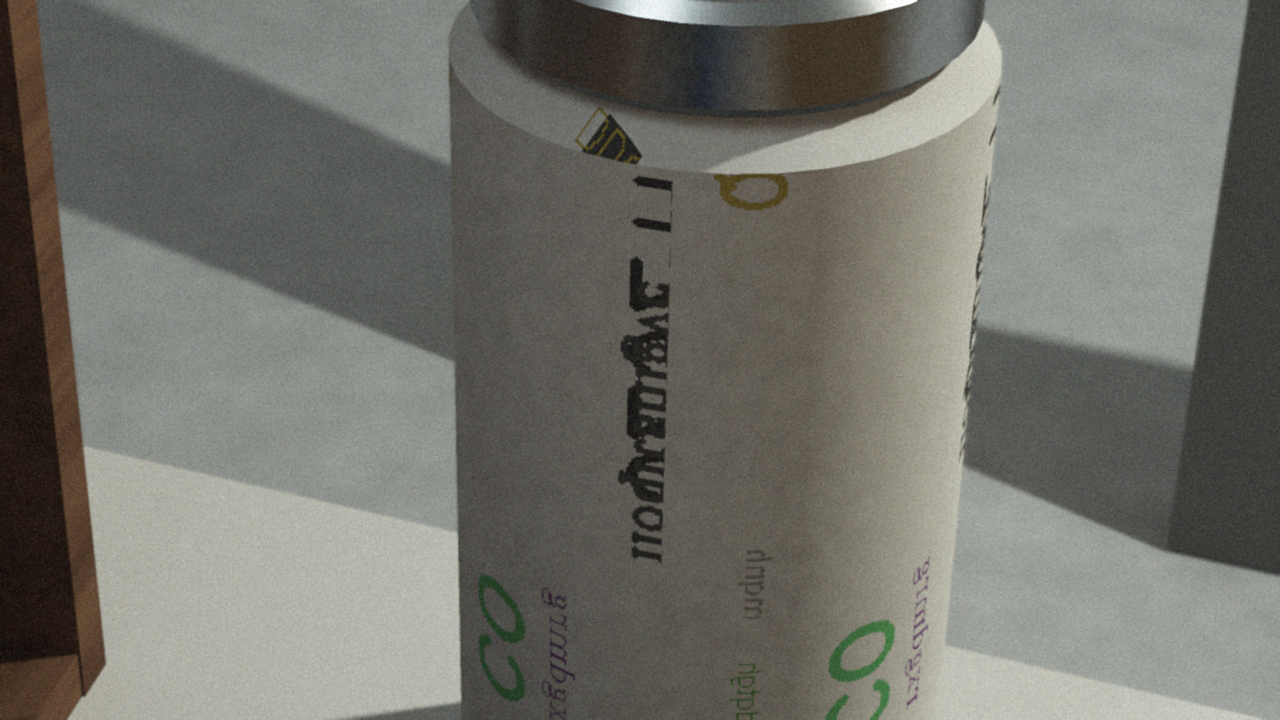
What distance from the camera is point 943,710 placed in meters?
0.452

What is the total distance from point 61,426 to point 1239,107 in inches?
50.89

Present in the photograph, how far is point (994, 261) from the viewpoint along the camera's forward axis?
212.4 centimetres

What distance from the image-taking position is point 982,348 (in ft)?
6.610

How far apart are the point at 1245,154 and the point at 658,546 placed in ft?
4.402

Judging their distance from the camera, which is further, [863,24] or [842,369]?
[842,369]

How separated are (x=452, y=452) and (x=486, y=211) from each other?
1.542 metres

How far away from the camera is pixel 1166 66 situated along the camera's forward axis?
2425mm

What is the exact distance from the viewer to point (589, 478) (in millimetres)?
356

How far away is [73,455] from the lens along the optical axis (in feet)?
1.414

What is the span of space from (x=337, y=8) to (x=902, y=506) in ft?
7.143

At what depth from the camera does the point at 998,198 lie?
7.254ft

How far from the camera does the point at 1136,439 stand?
1.916 m

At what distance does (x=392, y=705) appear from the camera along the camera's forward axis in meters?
0.450

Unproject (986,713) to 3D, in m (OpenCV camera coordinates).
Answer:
(0.057, 0.058, 0.451)

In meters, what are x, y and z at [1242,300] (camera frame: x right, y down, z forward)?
(0.371, -0.037, 1.690)

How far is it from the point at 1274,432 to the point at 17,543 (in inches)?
54.55

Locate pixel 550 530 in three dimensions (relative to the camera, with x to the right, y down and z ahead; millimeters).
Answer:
(-12, 23, 364)

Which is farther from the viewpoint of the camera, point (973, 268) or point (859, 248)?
point (973, 268)

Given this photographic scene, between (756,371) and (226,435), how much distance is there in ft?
5.199
